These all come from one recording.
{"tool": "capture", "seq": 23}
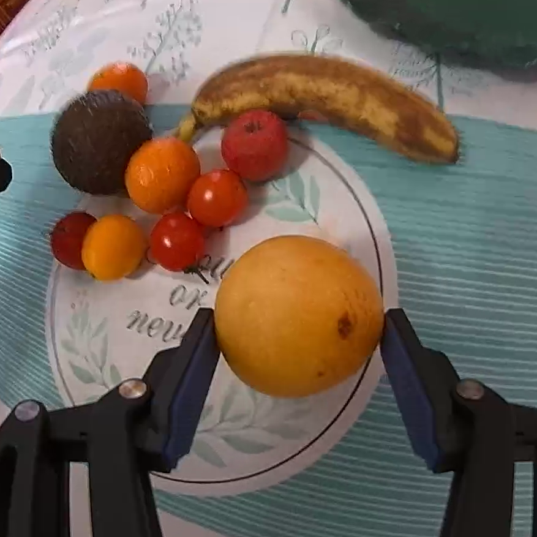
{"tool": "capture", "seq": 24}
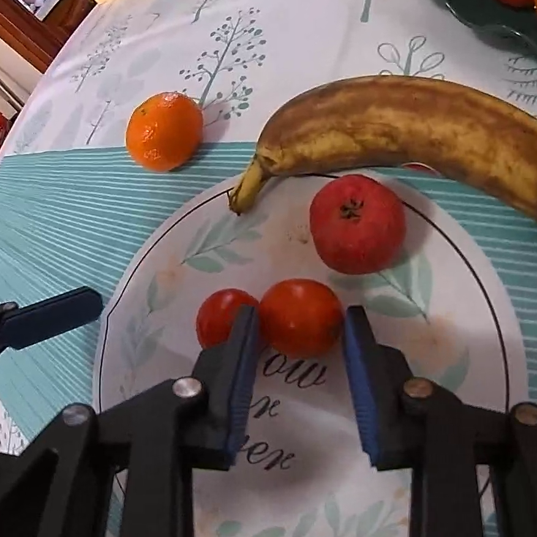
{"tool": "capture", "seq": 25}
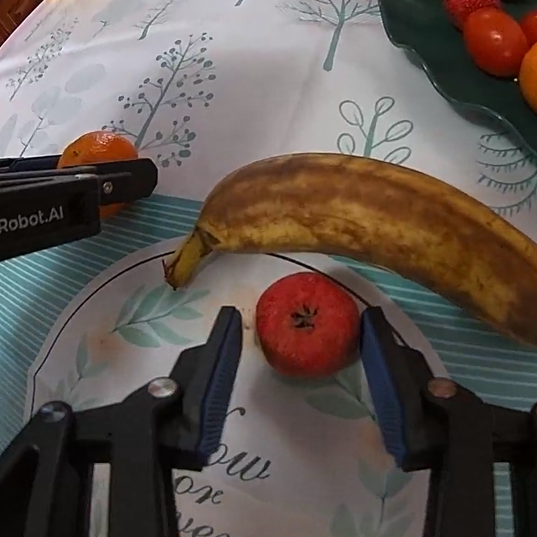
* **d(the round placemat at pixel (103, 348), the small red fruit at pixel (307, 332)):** 10.2 cm
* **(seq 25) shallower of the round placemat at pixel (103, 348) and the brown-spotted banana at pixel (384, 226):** the brown-spotted banana
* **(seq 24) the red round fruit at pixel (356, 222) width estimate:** 3.3 cm
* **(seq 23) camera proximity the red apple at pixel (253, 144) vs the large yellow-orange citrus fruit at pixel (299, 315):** the large yellow-orange citrus fruit
